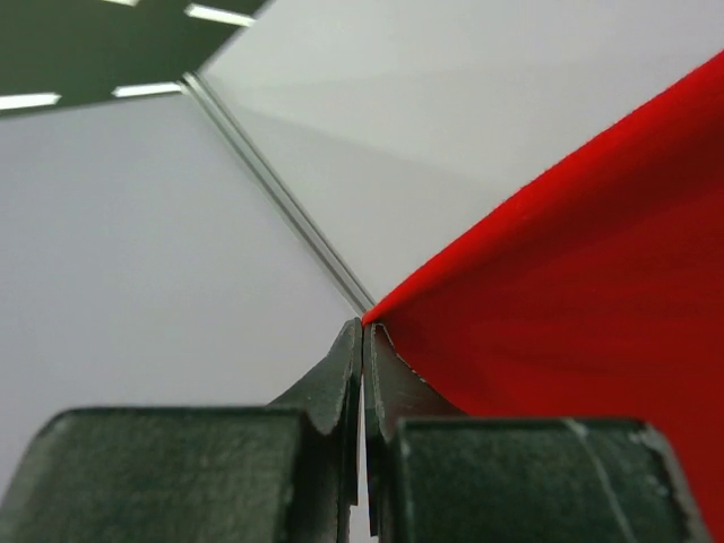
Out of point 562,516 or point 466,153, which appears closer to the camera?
point 562,516

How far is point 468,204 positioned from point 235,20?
1825mm

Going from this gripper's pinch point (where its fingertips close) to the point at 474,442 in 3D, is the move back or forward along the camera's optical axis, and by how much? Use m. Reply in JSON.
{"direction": "back", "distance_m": 0.117}

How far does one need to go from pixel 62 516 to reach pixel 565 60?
540mm

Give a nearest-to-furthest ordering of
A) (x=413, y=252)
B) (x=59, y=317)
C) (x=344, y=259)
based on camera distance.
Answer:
(x=59, y=317), (x=413, y=252), (x=344, y=259)

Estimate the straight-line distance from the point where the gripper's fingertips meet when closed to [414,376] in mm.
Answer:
54

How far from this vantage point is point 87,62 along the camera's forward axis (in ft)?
5.691

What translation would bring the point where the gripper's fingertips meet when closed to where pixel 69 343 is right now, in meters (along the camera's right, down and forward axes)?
(-0.273, 0.046, 0.254)

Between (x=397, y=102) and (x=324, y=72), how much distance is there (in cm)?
10.2

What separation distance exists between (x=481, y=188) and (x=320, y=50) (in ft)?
0.875

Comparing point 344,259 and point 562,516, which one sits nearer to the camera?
point 562,516

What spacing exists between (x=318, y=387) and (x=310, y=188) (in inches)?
24.43

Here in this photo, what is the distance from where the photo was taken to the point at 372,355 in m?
0.108

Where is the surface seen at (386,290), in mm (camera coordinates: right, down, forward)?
(31, 29, 763)

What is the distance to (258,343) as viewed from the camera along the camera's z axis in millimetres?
577

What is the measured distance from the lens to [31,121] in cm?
45.6

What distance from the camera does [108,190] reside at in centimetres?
49.3

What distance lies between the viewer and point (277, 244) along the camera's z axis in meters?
0.682

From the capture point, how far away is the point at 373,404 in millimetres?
80

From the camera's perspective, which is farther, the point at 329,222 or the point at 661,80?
the point at 329,222

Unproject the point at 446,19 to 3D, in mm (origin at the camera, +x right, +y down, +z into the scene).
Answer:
(84, -273, 473)

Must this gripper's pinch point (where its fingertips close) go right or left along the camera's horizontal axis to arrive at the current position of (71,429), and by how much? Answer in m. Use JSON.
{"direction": "left", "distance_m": 0.021}

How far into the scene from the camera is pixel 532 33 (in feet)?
1.486

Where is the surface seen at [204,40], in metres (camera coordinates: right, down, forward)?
(-0.733, -1.039, 1.960)

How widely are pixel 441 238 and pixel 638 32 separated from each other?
33.2cm

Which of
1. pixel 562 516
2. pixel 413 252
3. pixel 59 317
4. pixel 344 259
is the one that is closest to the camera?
pixel 562 516

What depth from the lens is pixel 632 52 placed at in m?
0.434
